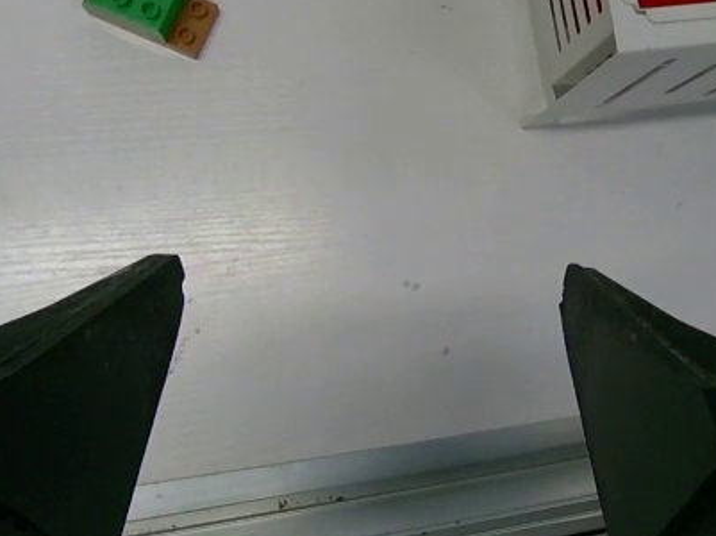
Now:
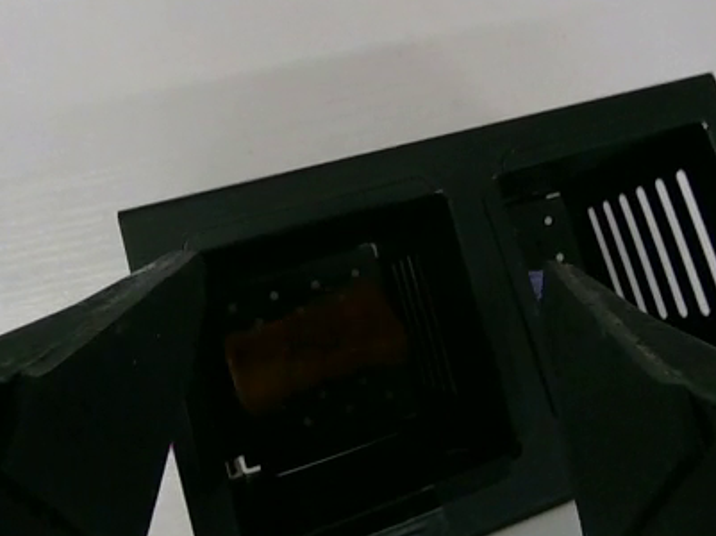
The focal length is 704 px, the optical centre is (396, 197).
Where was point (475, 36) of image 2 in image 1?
out of view
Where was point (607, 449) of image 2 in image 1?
on the gripper
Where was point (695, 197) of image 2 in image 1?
out of view
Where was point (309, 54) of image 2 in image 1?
out of view
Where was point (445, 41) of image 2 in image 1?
out of view
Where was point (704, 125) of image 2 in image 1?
out of view
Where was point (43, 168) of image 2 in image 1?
out of view
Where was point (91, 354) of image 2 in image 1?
on the gripper
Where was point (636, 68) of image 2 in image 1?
out of view
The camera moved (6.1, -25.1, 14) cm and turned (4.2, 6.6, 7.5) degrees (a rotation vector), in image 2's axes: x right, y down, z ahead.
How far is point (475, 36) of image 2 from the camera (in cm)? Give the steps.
Same point in image 1: out of view, so can't triangulate
Depth ≈ 36.0 cm
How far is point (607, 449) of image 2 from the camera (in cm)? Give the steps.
Same point in image 1: it moves with the camera, so can't triangulate
Depth ≈ 10.3 cm
